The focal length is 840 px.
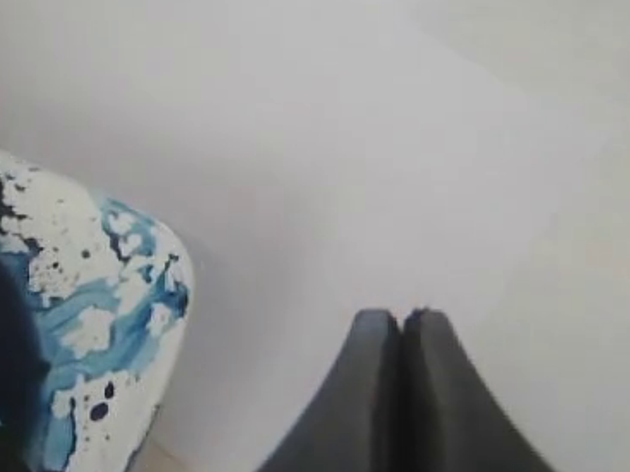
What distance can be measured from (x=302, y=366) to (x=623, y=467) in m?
0.101

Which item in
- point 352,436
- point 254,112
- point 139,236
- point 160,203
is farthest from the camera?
point 254,112

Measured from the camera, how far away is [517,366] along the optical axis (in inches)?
10.79

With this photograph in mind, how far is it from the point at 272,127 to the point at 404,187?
5.8 centimetres

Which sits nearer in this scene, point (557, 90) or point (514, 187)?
point (514, 187)

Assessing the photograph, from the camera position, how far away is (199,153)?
323 mm

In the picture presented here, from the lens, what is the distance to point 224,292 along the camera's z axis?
0.936 feet

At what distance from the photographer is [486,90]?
1.172 feet

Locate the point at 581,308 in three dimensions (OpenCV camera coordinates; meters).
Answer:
(0.092, 0.025, 0.290)

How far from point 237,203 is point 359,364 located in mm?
214

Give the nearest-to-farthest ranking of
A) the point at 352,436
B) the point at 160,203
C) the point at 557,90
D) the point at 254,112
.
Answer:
1. the point at 352,436
2. the point at 160,203
3. the point at 254,112
4. the point at 557,90

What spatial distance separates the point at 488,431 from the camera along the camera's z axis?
86 mm

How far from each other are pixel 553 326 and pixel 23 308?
168mm

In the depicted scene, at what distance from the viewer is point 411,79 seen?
357 millimetres

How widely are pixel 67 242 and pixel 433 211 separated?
0.127 metres

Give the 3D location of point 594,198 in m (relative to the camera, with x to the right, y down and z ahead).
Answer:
(0.109, -0.014, 0.323)

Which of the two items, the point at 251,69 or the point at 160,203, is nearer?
the point at 160,203

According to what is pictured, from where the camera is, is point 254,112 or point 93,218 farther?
point 254,112

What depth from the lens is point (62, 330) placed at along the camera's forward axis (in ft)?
0.849

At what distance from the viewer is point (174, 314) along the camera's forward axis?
24.5 cm

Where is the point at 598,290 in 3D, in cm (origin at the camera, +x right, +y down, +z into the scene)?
(10.0, 2.0, 29.5)

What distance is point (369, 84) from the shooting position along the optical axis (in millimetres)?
354

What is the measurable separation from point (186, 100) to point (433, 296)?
128mm
